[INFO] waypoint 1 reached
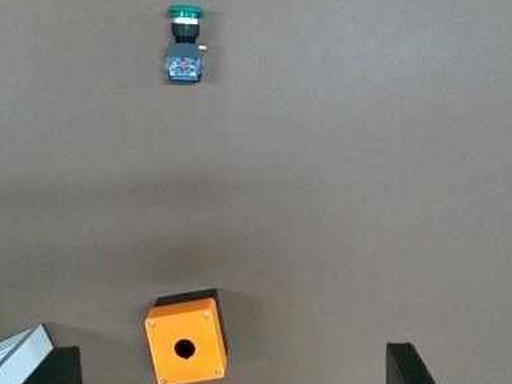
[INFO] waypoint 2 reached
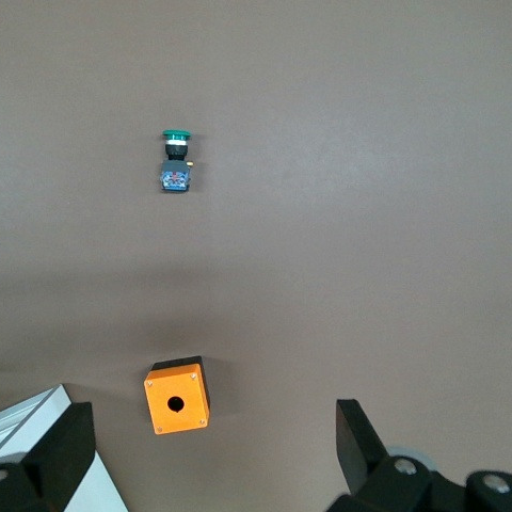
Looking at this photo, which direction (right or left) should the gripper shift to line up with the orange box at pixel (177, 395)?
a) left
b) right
a)
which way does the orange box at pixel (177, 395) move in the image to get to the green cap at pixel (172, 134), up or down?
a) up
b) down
a)
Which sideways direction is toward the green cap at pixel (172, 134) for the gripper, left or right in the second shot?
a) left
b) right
a)
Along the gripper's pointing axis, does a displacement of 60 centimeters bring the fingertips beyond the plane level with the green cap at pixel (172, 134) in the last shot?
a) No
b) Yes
b)
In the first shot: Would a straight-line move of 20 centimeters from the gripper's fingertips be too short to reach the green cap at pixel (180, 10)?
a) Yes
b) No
a)
